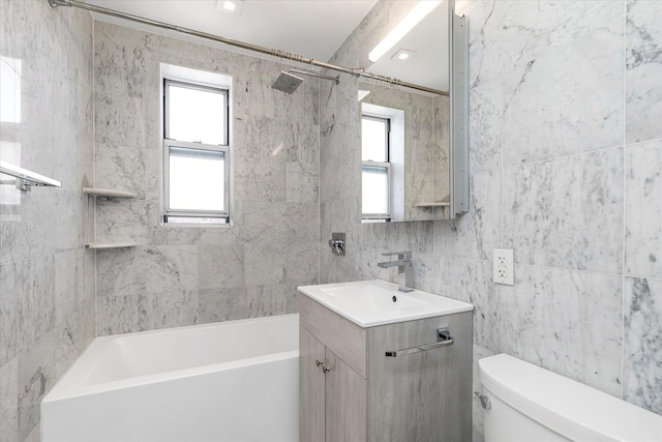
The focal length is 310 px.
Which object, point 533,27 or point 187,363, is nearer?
point 533,27

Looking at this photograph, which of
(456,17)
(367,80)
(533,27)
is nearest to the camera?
(533,27)

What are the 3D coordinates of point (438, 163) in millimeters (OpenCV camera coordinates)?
(461, -250, 1324)

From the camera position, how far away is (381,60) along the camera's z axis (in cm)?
173

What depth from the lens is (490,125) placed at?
1.16 m

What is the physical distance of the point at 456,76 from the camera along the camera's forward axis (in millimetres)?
1253

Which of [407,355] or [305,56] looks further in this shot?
[305,56]

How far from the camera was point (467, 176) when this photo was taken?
1250mm

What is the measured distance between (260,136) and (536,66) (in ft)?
6.39

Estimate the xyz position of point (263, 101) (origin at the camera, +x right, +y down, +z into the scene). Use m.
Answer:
(-0.55, -0.96, 2.49)

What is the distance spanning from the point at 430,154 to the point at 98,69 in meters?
2.21

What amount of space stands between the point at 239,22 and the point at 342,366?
7.26 ft

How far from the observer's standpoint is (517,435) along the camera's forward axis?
811 mm

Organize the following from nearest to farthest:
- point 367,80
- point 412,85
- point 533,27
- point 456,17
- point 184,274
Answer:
point 533,27 < point 456,17 < point 412,85 < point 367,80 < point 184,274

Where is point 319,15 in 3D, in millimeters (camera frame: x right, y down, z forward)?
(-78, -1341, 2002)

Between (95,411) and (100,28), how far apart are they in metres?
2.28

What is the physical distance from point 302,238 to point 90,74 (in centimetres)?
183

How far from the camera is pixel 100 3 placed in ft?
6.23

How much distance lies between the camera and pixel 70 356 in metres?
1.60

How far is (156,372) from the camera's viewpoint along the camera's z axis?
2.09 m

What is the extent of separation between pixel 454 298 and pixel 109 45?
2.63 meters

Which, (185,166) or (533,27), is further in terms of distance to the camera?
(185,166)

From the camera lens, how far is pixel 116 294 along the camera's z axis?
210 cm
